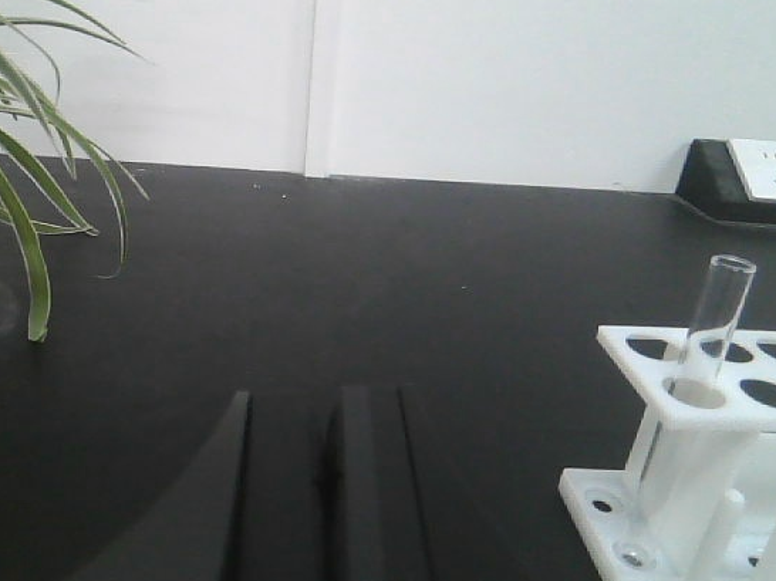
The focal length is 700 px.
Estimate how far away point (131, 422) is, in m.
0.380
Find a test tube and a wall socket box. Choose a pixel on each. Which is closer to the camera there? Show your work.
Test tube: pixel (729, 274), depth ≈ 26.7 cm
Wall socket box: pixel (761, 161), depth ≈ 79.3 cm
Compare the depths: 26.7 < 79.3
Answer: test tube
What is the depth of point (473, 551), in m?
0.076
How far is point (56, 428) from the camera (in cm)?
37.1
